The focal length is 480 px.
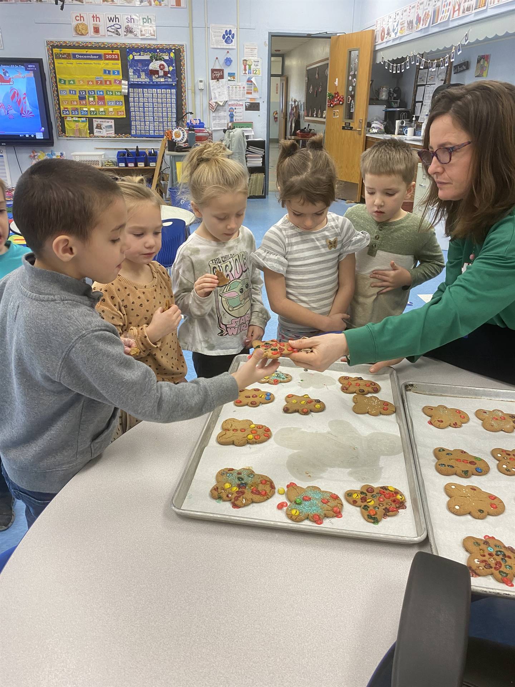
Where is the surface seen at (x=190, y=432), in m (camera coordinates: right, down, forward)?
(-0.15, 0.20, 1.10)

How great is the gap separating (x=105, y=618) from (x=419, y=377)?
3.22 feet

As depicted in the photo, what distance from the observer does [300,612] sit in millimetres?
700

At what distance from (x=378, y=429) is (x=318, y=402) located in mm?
169

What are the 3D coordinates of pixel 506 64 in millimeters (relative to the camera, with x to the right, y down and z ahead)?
(2256, -2525, 4324)

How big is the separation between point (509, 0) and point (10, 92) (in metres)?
5.93

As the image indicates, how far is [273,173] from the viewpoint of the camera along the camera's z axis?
1061cm

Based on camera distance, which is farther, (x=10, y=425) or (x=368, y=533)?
(x=10, y=425)

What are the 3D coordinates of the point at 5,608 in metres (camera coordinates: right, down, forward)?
(-0.37, 0.39, 0.70)

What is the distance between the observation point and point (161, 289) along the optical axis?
1.51 meters

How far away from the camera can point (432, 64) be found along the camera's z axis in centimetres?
558

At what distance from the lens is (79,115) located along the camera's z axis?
262 inches

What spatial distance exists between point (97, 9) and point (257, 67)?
222 centimetres

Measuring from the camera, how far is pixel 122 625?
2.23ft

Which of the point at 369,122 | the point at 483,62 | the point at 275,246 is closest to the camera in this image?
the point at 275,246

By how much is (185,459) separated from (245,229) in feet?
3.30

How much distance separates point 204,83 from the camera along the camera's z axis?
22.2 ft

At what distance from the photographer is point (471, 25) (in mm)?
4477

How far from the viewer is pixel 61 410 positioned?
96cm

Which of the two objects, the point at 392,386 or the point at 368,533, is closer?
the point at 368,533

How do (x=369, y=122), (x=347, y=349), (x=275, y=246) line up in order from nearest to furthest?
(x=347, y=349) → (x=275, y=246) → (x=369, y=122)

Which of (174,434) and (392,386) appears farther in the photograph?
(392,386)

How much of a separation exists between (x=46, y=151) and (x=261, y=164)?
10.3 ft
